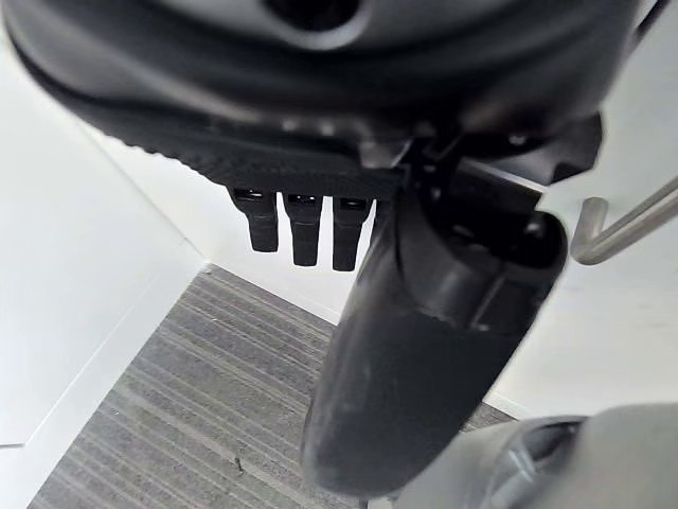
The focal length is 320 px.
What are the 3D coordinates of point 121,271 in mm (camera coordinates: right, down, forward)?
(-366, 9, 509)

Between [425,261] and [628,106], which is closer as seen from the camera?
[425,261]

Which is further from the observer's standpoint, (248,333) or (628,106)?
(248,333)

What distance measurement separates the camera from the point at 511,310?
51 millimetres

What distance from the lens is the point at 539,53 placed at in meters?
0.041

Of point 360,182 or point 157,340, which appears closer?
point 360,182

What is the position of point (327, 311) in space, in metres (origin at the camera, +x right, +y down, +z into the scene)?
(-0.050, 0.088, 0.630)

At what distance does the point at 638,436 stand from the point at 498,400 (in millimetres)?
540

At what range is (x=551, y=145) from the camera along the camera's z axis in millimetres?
49

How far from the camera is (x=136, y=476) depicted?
0.530 metres

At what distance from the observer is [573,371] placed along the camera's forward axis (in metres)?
0.347

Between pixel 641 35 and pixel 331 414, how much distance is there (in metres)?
0.137

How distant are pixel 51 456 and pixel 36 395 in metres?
0.151

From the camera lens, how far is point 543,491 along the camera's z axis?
9.9 cm

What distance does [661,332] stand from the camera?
21.8 centimetres

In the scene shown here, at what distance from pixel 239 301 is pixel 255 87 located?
661mm

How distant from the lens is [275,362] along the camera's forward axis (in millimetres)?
607

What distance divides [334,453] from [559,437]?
0.253 feet

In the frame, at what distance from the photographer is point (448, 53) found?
0.130 ft

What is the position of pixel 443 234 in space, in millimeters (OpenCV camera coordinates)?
(14, -5, 50)

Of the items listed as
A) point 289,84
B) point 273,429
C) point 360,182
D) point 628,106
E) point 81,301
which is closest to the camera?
point 289,84

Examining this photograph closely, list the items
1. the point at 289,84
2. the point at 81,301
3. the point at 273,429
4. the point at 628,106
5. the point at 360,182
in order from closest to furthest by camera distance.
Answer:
the point at 289,84, the point at 360,182, the point at 628,106, the point at 81,301, the point at 273,429

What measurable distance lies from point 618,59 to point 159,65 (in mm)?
63
